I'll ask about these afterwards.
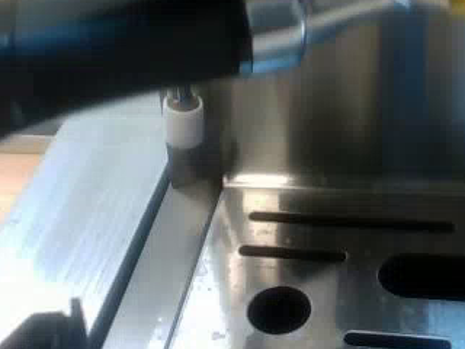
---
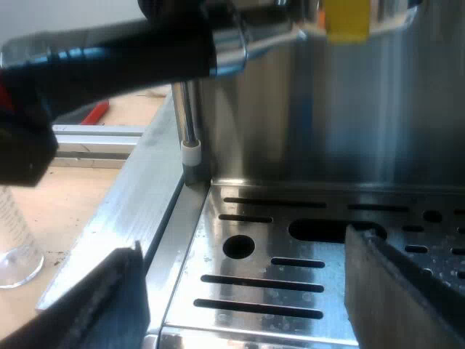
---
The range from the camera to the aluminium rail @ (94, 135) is 0.430 meters.
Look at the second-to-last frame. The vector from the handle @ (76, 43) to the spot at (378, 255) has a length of 0.134 meters.
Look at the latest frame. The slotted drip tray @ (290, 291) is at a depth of 0.235 meters.
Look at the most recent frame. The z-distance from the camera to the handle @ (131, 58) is 0.162 meters.
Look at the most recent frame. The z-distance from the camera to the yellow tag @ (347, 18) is 0.167 meters.
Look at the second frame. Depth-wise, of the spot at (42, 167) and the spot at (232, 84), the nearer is the spot at (42, 167).
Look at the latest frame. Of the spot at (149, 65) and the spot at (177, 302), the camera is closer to the spot at (149, 65).
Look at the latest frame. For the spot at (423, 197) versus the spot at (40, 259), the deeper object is the spot at (40, 259).
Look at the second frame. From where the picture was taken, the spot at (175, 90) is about 0.262 meters away.
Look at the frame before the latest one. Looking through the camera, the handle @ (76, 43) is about 0.175 meters away.
